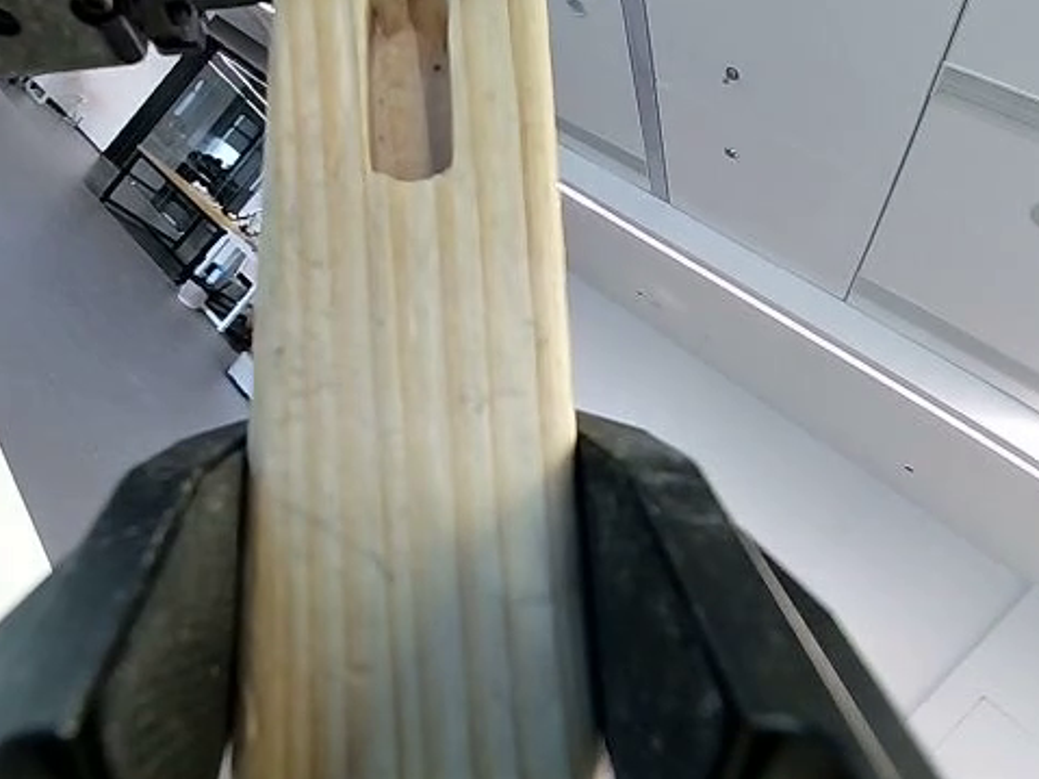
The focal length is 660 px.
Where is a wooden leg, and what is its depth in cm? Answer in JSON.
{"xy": [413, 656], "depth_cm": 7.6}
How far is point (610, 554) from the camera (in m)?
0.072
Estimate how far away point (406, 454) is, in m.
0.082
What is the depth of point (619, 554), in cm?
7.0
